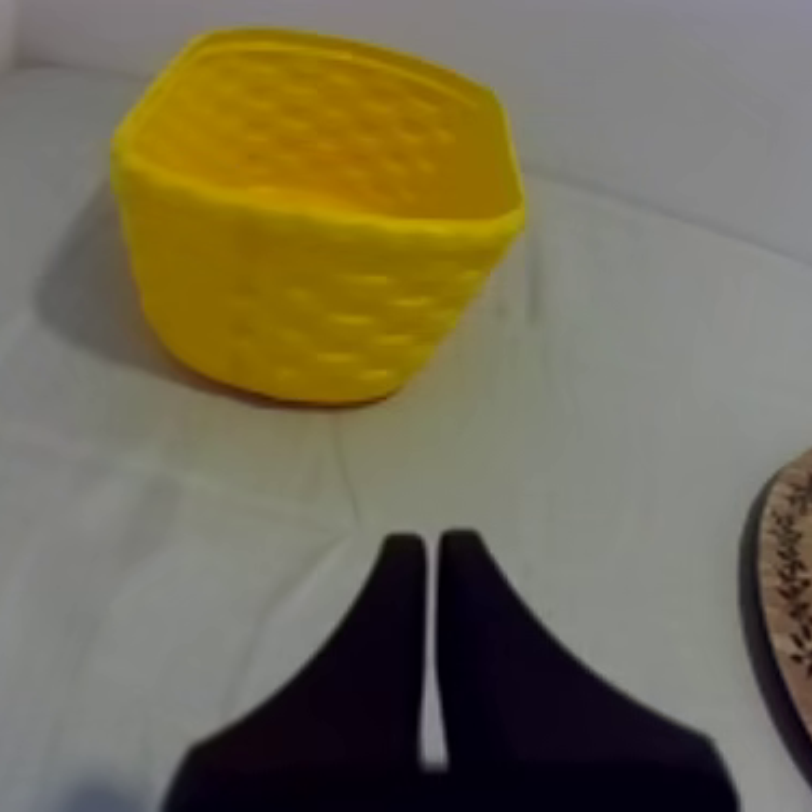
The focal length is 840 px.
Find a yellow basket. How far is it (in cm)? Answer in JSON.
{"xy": [318, 178], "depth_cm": 54.6}
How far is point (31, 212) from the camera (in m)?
0.493
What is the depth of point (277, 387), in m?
0.400
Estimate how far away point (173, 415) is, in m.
0.396
